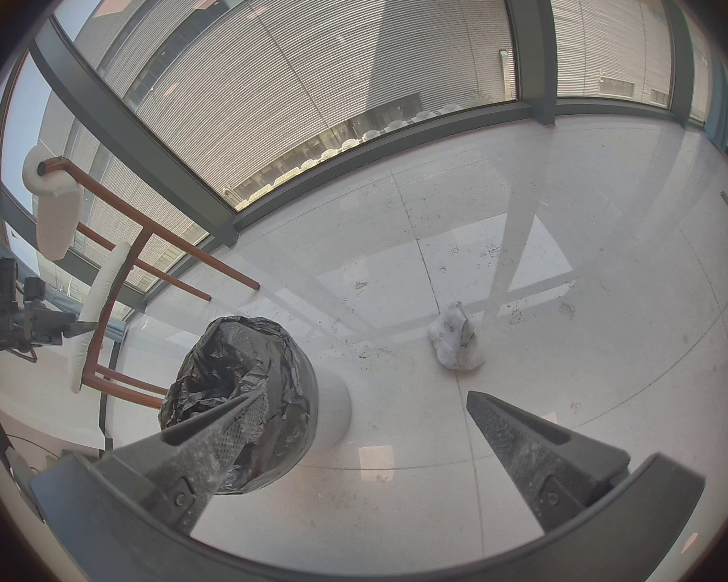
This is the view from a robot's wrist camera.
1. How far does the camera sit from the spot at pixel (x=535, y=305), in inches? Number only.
12.8
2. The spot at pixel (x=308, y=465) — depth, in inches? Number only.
14.2
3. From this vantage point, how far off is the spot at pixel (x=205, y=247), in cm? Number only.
100.6
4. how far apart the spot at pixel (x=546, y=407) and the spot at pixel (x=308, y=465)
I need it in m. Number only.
0.471
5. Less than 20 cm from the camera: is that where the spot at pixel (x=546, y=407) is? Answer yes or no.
No
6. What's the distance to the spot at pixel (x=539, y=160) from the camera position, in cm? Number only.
44.4
